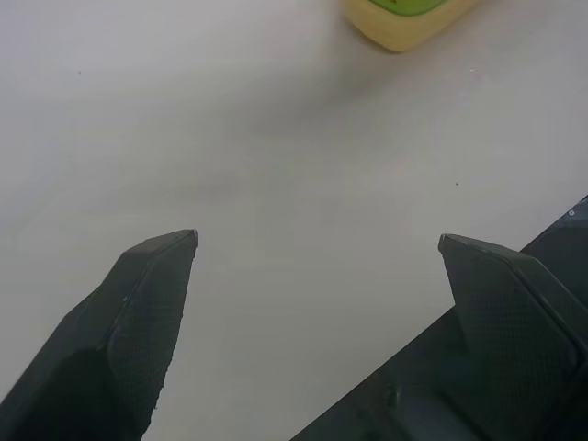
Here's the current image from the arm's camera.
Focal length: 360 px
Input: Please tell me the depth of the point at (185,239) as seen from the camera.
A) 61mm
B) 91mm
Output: B)
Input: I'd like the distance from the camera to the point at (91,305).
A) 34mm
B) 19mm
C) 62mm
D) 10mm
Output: C)
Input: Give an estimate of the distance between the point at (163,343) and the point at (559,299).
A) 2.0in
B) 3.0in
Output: B)
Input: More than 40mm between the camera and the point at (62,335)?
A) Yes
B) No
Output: A)
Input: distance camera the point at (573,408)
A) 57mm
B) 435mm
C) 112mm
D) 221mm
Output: A)
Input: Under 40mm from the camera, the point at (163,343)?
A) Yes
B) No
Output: B)
